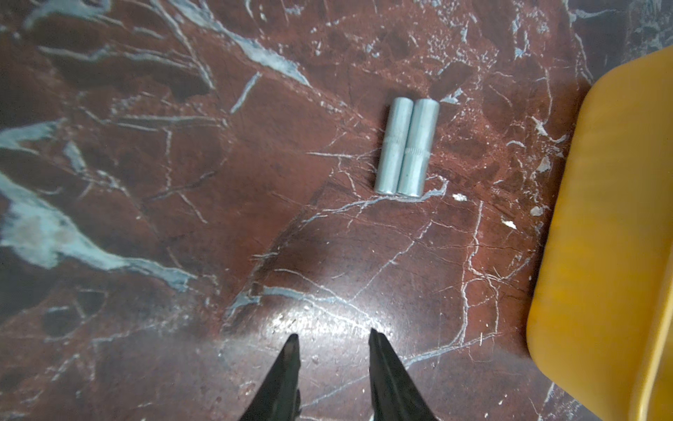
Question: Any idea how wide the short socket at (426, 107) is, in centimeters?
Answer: 1.3 cm

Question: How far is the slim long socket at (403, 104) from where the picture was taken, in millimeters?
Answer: 121 mm

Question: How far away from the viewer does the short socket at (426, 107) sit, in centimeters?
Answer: 12.2 cm

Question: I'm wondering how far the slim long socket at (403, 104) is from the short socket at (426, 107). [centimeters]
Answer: 1.2 cm

